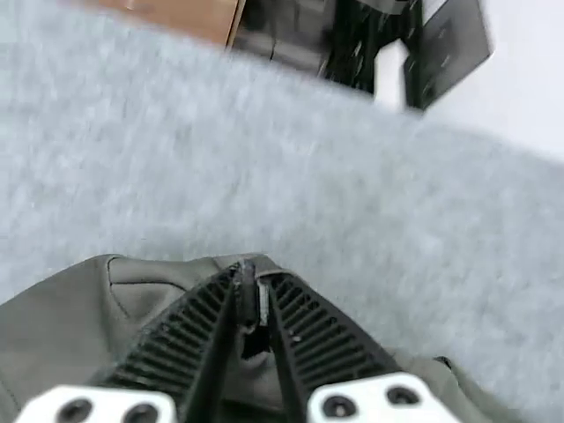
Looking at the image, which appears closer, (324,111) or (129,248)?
(129,248)

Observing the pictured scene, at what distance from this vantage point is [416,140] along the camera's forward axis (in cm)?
30.6

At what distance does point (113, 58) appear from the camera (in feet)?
0.917

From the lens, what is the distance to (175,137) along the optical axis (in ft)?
0.884

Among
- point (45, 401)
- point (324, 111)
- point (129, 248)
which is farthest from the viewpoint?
point (324, 111)

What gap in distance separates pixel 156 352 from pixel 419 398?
5.5 cm

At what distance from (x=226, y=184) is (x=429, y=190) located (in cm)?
15.0

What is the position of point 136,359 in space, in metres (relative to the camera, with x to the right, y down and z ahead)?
(-0.029, 0.033, 0.086)

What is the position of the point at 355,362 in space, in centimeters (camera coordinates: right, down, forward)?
(1.8, 3.4, 8.7)

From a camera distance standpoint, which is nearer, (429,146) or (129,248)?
(129,248)

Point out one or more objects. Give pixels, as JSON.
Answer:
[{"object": "wooden cabinet", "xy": [168, 18]}]

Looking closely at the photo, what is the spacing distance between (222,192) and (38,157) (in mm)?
111

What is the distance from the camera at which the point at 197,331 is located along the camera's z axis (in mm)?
97

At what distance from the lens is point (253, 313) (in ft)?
0.406

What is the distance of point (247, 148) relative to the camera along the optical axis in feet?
0.915

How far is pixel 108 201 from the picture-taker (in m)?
0.242

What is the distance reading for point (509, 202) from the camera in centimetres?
31.2

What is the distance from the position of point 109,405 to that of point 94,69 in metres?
0.254
